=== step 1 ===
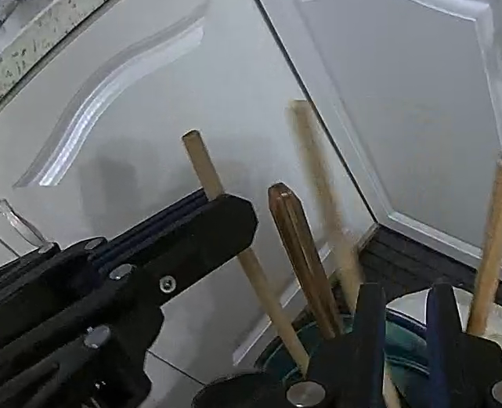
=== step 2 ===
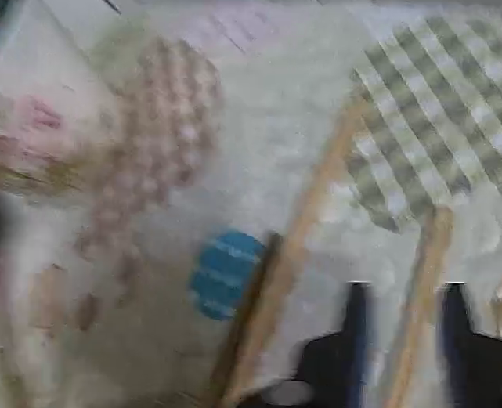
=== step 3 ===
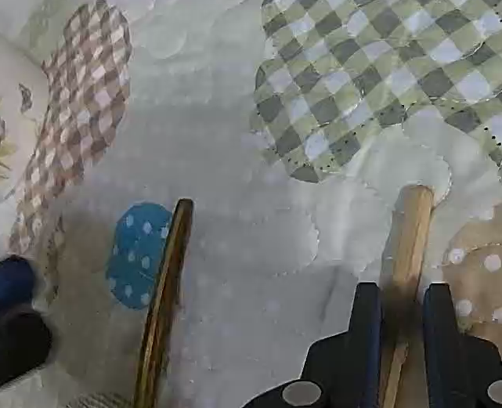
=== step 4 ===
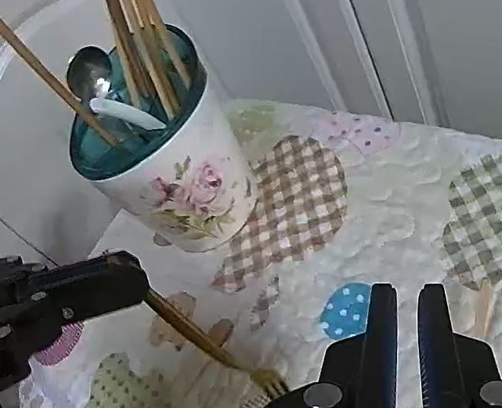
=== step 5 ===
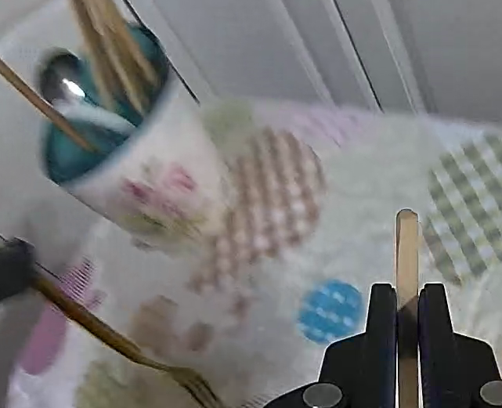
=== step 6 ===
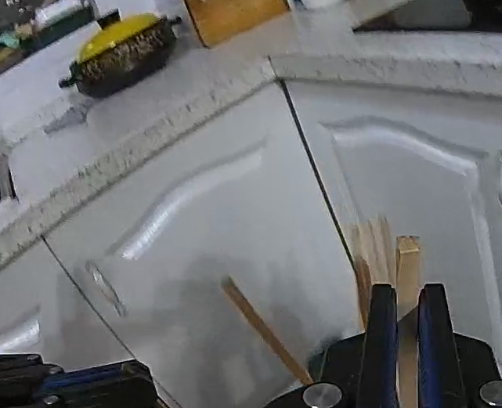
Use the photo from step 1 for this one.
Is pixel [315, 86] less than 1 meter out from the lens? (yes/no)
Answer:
Yes.
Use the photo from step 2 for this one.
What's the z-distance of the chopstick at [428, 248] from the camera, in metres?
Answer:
0.177 meters.
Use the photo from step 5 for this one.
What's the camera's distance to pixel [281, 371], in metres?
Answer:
0.284 meters.
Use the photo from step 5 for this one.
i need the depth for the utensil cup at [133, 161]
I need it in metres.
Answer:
0.304 meters.
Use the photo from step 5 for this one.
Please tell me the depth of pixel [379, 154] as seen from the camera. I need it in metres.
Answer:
0.338 meters.
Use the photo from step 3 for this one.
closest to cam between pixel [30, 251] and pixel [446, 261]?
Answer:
Pixel [446, 261].
